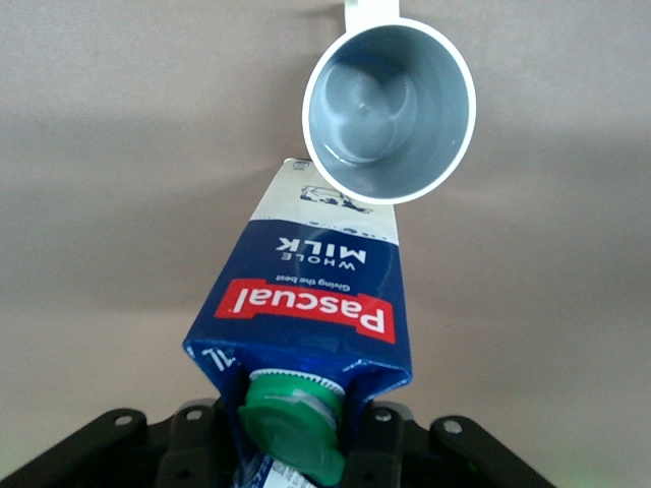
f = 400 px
Input: What's the camera's distance to the spot at pixel (296, 287)?
[A] 13 cm
[B] 24 cm
[C] 45 cm
[D] 7 cm
Output: [A] 13 cm
Input: is the spot at pixel (496, 449) behind the spot at pixel (243, 291) depth-wise
[A] Yes
[B] No
Output: [B] No
Input: Can you tell how far the milk @ (314, 305) is from the camera?
[A] 22 cm
[B] 12 cm
Output: [B] 12 cm
Input: Determine whether the spot at pixel (244, 344) is positioned at a distance of less than 20 cm from the camera.
[A] No
[B] Yes
Output: [B] Yes
Input: Depth to the spot at pixel (32, 17), please.
[A] 16 cm
[B] 24 cm
[C] 11 cm
Output: [B] 24 cm
Input: Report the depth value at the spot at pixel (68, 352).
[A] 34 cm
[B] 98 cm
[C] 58 cm
[D] 20 cm
Output: [A] 34 cm
Input: the depth at the spot at pixel (204, 232)?
[A] 65 cm
[B] 30 cm
[C] 142 cm
[D] 309 cm
Output: [B] 30 cm
